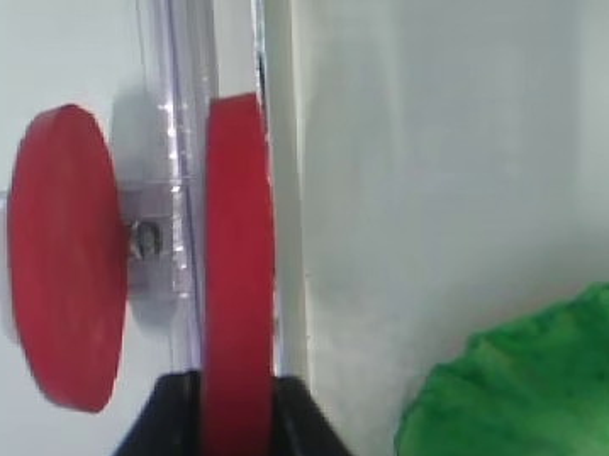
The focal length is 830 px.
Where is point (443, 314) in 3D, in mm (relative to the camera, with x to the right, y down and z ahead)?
(43, 27, 264)

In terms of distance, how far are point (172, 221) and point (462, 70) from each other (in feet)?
0.319

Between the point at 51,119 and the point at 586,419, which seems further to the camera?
the point at 586,419

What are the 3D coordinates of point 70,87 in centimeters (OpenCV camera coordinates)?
(-7.1, -4.3, 24.8)

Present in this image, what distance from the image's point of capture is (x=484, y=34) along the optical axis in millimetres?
245

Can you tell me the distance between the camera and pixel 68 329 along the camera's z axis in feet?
0.617

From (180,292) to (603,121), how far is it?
0.445ft

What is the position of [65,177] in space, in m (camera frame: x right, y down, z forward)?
(-0.057, -0.012, 0.194)

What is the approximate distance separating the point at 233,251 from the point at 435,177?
16.2 centimetres

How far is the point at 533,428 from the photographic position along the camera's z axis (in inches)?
9.91

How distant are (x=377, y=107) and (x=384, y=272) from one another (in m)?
0.051

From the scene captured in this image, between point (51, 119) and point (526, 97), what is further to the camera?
point (526, 97)

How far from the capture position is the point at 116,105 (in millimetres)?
249

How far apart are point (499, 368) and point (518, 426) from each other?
0.019m

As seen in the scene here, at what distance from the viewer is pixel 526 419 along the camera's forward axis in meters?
0.251

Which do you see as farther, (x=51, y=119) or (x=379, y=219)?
(x=379, y=219)

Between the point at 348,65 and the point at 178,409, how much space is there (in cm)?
16.4

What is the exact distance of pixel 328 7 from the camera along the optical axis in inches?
9.58

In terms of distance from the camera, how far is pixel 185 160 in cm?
25.1

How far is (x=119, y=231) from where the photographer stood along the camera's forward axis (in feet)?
0.801

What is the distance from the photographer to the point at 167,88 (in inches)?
9.76
